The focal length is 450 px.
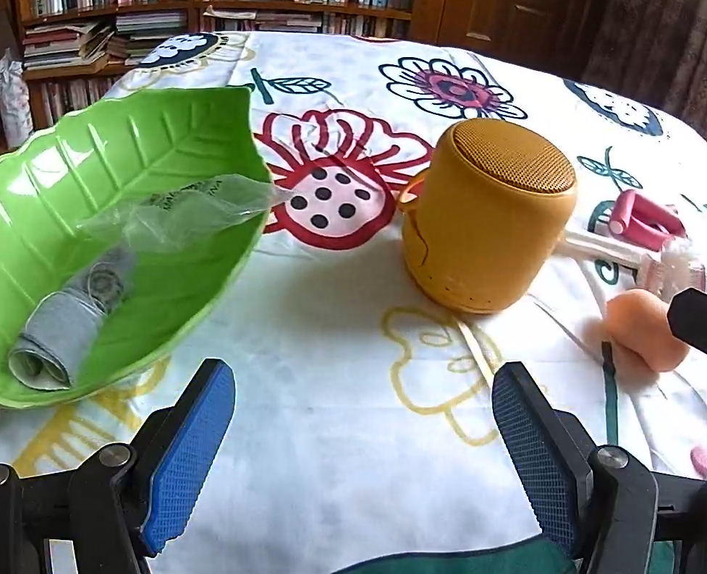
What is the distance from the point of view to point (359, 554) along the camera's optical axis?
0.461 feet

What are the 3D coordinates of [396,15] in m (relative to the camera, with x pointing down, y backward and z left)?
(-0.946, -1.346, -0.151)

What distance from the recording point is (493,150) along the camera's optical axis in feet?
0.582

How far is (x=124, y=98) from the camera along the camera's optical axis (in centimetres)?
25.5

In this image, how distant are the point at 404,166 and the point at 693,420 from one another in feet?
0.825

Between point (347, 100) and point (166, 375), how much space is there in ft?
0.926

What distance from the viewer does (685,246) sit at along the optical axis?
0.746 feet

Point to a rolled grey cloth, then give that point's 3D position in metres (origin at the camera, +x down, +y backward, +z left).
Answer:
[66,329], at (0.019, -0.150, 0.113)

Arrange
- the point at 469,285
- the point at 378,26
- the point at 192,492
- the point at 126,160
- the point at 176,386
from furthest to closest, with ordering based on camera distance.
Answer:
the point at 378,26 → the point at 126,160 → the point at 469,285 → the point at 176,386 → the point at 192,492

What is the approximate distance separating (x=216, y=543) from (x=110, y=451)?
3.30 inches

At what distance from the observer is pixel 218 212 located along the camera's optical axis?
0.174m

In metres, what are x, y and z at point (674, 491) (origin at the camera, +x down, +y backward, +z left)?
(0.043, -0.065, -0.063)

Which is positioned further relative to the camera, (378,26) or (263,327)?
(378,26)

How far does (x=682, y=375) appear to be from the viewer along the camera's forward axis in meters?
0.207

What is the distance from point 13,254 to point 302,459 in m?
0.184

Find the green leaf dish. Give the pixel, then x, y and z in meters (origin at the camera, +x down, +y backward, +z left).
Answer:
(20, 220), at (-0.033, -0.199, 0.189)

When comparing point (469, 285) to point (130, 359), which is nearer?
point (130, 359)

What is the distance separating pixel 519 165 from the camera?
172 mm

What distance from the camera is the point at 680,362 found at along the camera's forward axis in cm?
19.3
